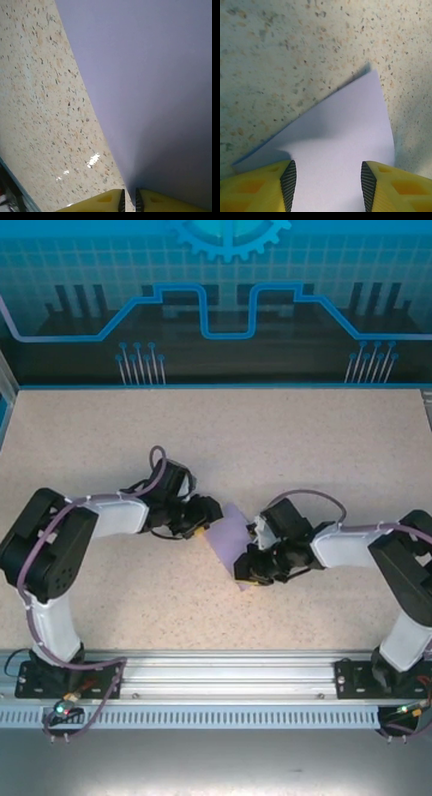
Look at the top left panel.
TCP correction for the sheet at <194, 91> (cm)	1.9 to the right / 5.4 up
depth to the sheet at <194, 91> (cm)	6.2
